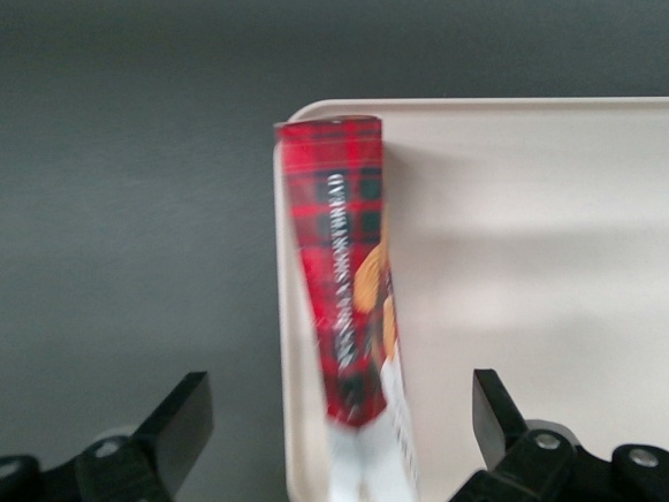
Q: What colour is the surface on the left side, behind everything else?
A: Dark grey
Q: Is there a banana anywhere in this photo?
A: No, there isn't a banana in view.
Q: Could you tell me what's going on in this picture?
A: A tartan-patterned shortbread package stands at the left side of a pale tray on a dark surface, with two black gripper fingers reaching in from the bottom.
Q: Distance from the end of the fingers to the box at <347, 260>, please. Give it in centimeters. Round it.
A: Around 5 centimetres.
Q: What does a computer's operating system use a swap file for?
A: Extra memory space on disk
